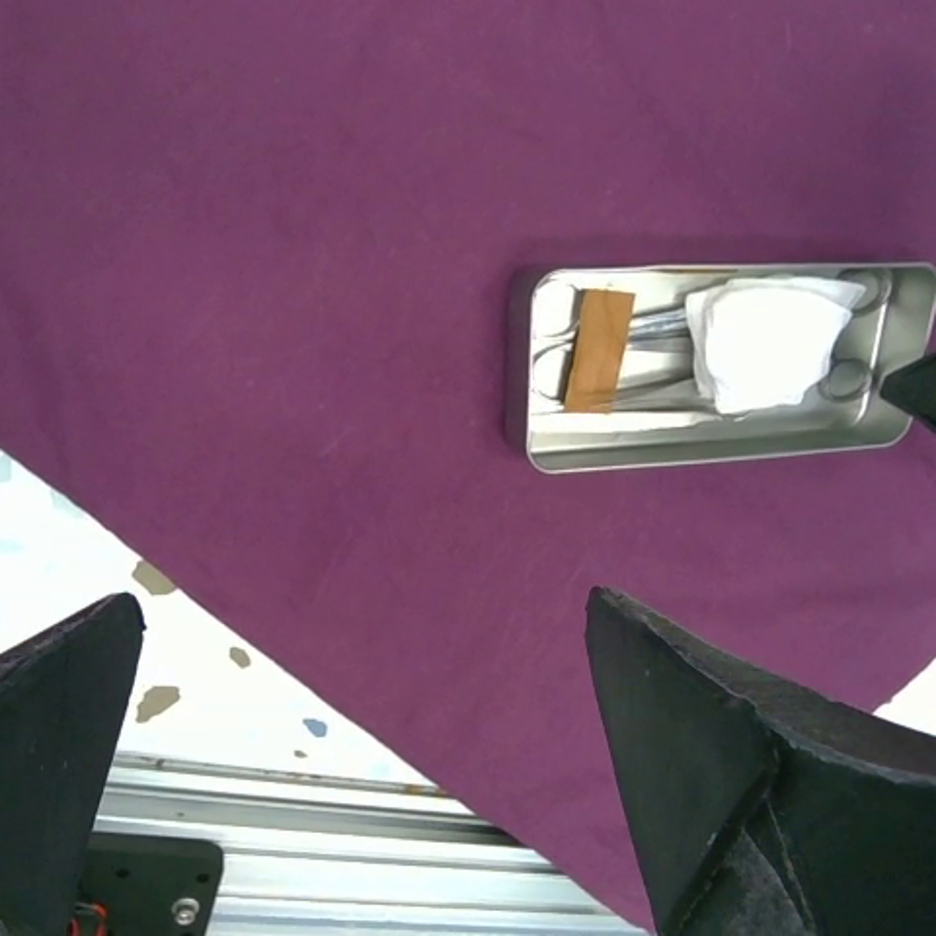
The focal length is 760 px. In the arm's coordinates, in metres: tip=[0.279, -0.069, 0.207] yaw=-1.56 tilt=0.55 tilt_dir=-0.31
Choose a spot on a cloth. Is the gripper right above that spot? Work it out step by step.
Cloth: at (765, 332)
Spot straight below the gripper: (296, 391)
Error right in the picture ~ 0.210 m
Error up in the picture ~ 0.025 m
Picture right, in the arm's axes = (cos(yaw), sin(yaw)) = (cos(-1.56), sin(-1.56)) = (0.011, -1.000)
Picture up, in the arm's axes = (-sin(yaw), cos(yaw)) = (1.000, 0.011)
Move = error right * picture right + error up * picture up = 0.210 * (0.011, -1.000) + 0.025 * (1.000, 0.011) = (0.027, -0.210) m
Target = tip + move = (0.279, -0.069) + (0.027, -0.210) = (0.306, -0.279) m
Length of the move = sqrt(0.027**2 + (-0.210)**2) = 0.212 m
Lined up (within 0.02 m)? 0.212 >= 0.02, so no
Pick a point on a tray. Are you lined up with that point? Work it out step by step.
Tray: at (886, 336)
Spot straight below the gripper: (296, 391)
Error right in the picture ~ 0.289 m
Error up in the picture ~ 0.021 m
Picture right, in the arm's axes = (cos(yaw), sin(yaw)) = (cos(-1.56), sin(-1.56)) = (0.011, -1.000)
Picture up, in the arm's axes = (-sin(yaw), cos(yaw)) = (1.000, 0.011)
Move = error right * picture right + error up * picture up = 0.289 * (0.011, -1.000) + 0.021 * (1.000, 0.011) = (0.024, -0.289) m
Target = tip + move = (0.279, -0.069) + (0.024, -0.289) = (0.303, -0.358) m
Length of the move = sqrt(0.024**2 + (-0.289)**2) = 0.290 m
Lined up (within 0.02 m)? 0.290 >= 0.02, so no
